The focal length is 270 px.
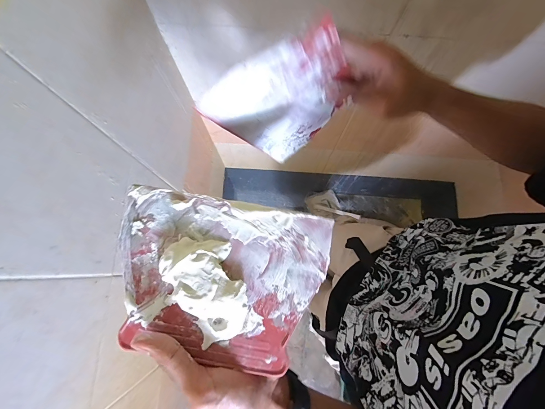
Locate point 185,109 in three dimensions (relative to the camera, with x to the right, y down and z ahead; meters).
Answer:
(-0.222, -0.243, 0.683)

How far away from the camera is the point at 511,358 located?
189 mm

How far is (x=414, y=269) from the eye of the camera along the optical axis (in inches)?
13.96

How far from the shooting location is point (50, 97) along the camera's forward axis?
0.291 meters

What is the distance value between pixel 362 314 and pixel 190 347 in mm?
247

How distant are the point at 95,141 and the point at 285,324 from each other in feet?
1.131

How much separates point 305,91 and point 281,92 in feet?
0.098

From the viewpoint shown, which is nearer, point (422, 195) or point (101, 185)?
point (101, 185)

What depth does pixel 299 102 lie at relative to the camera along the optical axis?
286mm

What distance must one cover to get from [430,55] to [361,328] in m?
0.556

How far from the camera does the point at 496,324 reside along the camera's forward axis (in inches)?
8.37

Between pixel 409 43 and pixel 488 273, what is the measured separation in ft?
1.591

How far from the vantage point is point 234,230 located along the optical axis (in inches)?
8.79

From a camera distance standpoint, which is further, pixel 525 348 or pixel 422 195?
pixel 422 195

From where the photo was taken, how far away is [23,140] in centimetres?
26.1

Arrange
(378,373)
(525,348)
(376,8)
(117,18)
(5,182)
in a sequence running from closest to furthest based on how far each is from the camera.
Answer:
(525,348)
(5,182)
(378,373)
(117,18)
(376,8)

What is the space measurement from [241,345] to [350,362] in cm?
22.6

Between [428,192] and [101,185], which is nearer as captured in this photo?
[101,185]

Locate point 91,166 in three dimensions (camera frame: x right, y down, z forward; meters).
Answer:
(-0.241, -0.050, 0.355)

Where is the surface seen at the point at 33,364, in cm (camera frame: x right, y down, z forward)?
(-25.2, 16.9, 28.1)

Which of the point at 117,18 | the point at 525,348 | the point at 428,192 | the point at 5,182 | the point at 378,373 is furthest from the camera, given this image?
the point at 428,192

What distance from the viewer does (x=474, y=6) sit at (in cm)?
45.9

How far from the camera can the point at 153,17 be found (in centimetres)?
51.0
